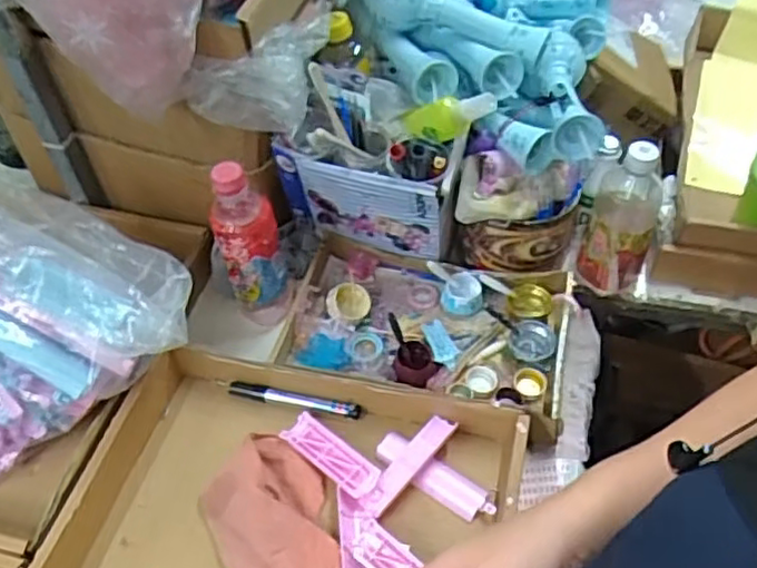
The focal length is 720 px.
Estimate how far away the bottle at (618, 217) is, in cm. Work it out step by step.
Endpoints: (649, 141), (599, 294)
Real span ≈ 17.6 cm
Span in the image = √((649 - 599)² + (294 - 141)²) = 161 px
Distance = focal length × real span / span in the image = 720 × 17.6 / 161 = 78.7 cm
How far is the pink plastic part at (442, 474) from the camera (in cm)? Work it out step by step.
Endpoints: (381, 439), (494, 514)
Real span ≈ 12.9 cm
Span in the image = √((494 - 381)² + (514 - 439)²) = 136 px
Distance = focal length × real span / span in the image = 720 × 12.9 / 136 = 68.3 cm
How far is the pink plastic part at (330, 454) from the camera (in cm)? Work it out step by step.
Endpoints: (292, 425), (372, 489)
Real span ≈ 9.8 cm
Span in the image = √((372 - 292)² + (489 - 425)²) = 102 px
Distance = focal length × real span / span in the image = 720 × 9.8 / 102 = 69.2 cm
